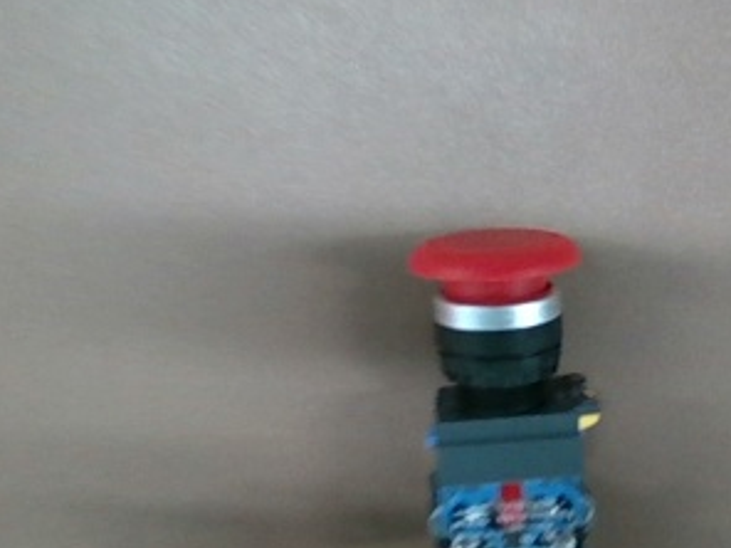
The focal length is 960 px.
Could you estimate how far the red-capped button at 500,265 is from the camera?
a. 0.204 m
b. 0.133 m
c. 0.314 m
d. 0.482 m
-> a
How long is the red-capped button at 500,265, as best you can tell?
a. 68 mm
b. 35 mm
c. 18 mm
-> b
